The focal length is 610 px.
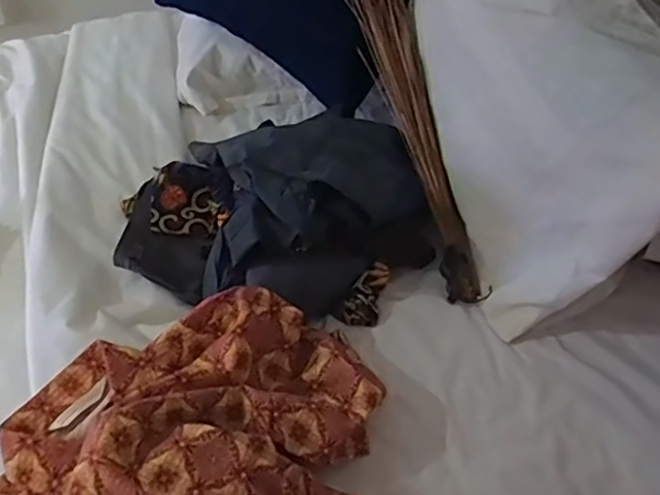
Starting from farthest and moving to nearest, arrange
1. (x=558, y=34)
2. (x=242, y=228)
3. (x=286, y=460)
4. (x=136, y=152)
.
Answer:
(x=136, y=152) → (x=242, y=228) → (x=558, y=34) → (x=286, y=460)

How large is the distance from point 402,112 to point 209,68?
0.403 meters

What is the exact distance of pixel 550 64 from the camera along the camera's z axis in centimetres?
62.4

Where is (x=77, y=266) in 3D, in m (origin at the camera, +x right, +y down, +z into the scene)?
(-0.314, 0.023, 0.744)

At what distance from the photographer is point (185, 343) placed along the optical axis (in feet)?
2.113

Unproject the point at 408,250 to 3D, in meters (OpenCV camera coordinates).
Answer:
(0.099, 0.001, 0.790)

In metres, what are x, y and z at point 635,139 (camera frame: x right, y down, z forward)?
(0.276, -0.100, 0.563)

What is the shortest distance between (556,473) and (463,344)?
155 millimetres

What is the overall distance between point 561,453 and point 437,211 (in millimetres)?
305

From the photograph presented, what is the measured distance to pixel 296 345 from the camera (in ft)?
2.284

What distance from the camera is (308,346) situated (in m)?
0.696

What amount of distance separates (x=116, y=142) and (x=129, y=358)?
1.545 ft

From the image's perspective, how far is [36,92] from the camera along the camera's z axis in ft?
3.536

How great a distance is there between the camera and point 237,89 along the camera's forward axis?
1.071 meters

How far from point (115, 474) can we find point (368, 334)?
31.6 cm

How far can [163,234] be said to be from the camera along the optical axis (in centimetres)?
78.3

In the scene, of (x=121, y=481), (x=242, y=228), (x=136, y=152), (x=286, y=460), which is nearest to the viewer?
(x=121, y=481)

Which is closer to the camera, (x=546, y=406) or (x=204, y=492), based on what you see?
(x=204, y=492)

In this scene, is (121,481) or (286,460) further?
(286,460)

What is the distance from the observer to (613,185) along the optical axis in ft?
1.931

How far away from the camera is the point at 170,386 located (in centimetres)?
59.2

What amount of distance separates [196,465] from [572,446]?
36.3cm
